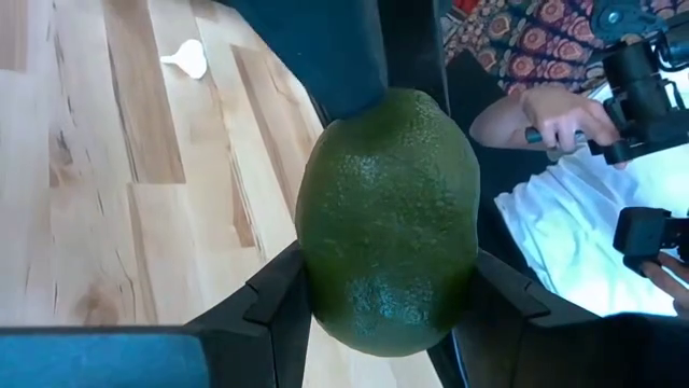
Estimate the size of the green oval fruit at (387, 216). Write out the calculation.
True span ≈ 6.5 cm
Opposite edges: (387, 94), (387, 356)
Span in pixels = 356 - 94 = 262 px
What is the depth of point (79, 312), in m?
0.199
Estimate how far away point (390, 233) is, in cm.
8.0
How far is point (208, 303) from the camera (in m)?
0.243
